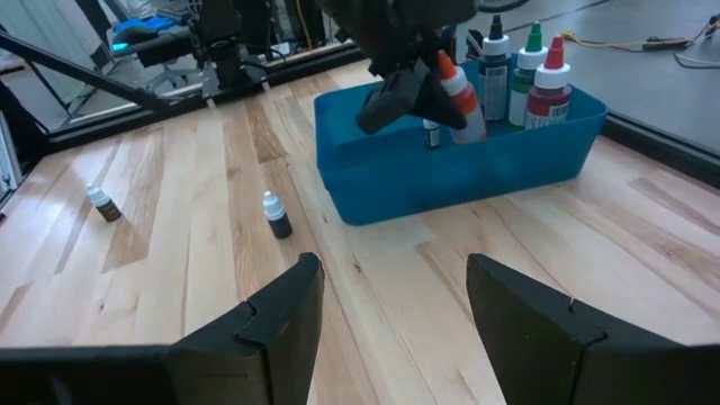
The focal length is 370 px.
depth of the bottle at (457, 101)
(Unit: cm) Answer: Approximately 34.2 centimeters
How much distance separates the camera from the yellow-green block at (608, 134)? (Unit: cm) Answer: Yellow-green block not visible
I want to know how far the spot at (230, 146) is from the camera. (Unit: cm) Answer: Approximately 53.9 centimeters
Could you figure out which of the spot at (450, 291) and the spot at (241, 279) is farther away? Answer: The spot at (241, 279)
